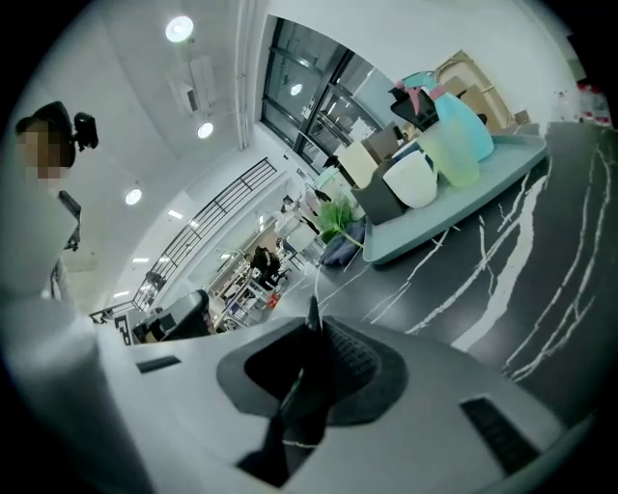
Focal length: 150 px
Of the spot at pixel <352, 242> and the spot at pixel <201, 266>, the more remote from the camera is the spot at pixel <201, 266>.
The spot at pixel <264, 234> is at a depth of 4.85 m.
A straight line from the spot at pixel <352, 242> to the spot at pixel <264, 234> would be 4.89 m long.
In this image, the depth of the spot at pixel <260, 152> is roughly 4.70 m.
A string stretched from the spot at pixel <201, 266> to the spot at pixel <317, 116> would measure 5.33 m.
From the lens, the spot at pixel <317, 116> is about 2.96 m away.
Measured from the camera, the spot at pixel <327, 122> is 2.97 m away.
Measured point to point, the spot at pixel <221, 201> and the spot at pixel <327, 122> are 3.89 m apart.
